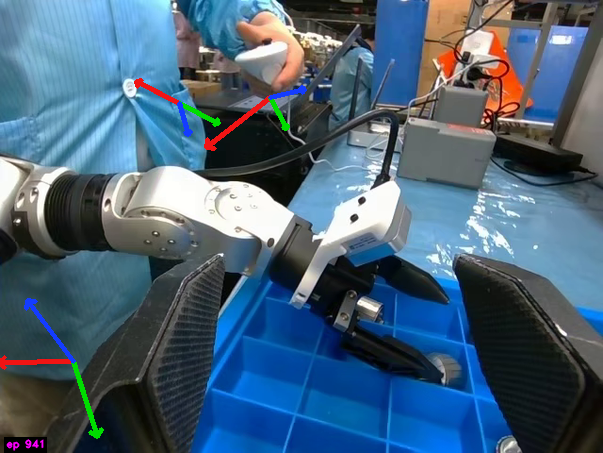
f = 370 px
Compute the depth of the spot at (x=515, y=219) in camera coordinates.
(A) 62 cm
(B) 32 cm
(A)
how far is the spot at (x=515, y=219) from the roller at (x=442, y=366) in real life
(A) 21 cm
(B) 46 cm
(B)
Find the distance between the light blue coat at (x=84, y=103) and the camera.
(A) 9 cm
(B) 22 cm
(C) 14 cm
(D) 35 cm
(D)
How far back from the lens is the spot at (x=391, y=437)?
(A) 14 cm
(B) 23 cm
(B)
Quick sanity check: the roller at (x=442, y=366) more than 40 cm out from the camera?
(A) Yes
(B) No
(B)
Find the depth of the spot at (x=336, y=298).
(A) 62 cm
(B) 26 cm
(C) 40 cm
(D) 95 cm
(B)
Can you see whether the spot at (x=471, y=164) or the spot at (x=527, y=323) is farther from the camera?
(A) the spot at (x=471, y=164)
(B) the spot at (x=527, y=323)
(A)
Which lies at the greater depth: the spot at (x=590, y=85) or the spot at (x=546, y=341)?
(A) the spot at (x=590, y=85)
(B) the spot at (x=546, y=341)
(A)
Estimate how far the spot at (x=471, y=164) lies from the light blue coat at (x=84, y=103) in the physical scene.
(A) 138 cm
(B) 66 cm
(B)
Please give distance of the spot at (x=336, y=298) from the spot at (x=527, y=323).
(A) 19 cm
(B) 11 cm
(A)
